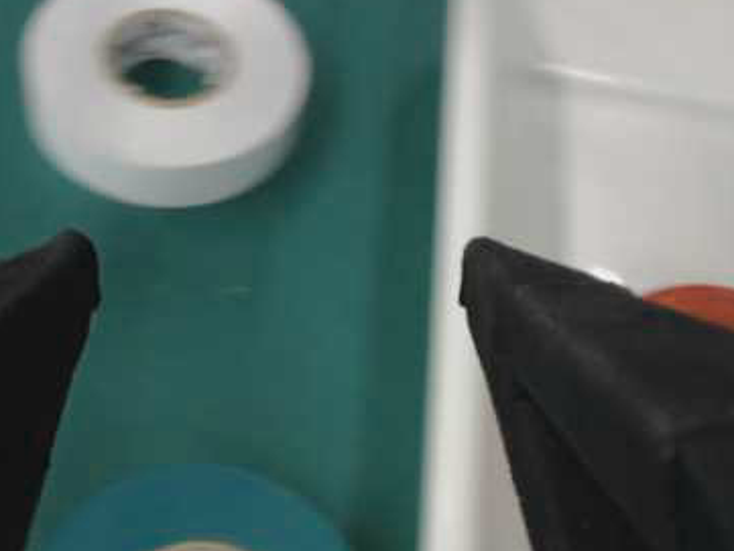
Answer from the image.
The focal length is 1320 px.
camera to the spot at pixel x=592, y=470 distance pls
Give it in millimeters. 115
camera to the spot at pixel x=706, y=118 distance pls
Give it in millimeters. 407
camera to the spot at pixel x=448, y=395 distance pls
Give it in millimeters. 292
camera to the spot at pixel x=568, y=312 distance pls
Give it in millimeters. 121
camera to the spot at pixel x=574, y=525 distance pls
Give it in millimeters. 126
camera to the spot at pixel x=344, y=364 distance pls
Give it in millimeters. 339
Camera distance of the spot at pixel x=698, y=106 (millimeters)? 408
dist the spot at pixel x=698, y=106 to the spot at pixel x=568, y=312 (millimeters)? 304
